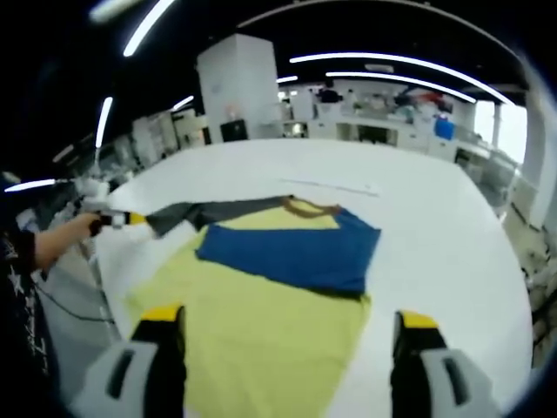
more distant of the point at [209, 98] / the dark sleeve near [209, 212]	The point at [209, 98].
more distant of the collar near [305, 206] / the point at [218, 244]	The collar near [305, 206].
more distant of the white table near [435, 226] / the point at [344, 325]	The white table near [435, 226].
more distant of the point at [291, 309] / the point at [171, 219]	The point at [171, 219].
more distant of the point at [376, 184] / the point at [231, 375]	The point at [376, 184].
